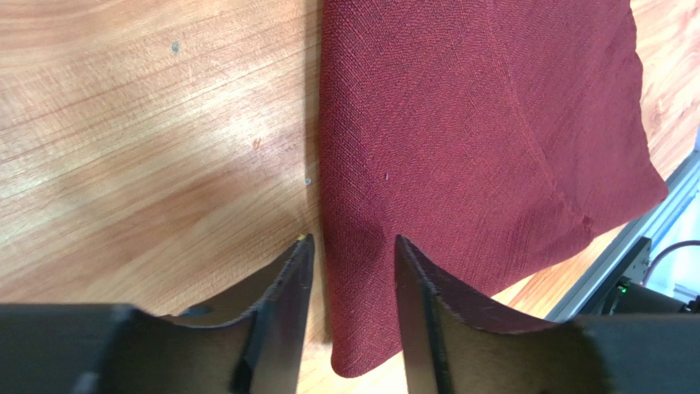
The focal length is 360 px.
Along the camera's viewing axis, the surface at (157, 251) is 11.8 cm out.
Along the camera's viewing axis, the surface at (69, 204) is 10.1 cm out.
Along the camera's viewing axis, the surface at (26, 216) is 9.6 cm out.
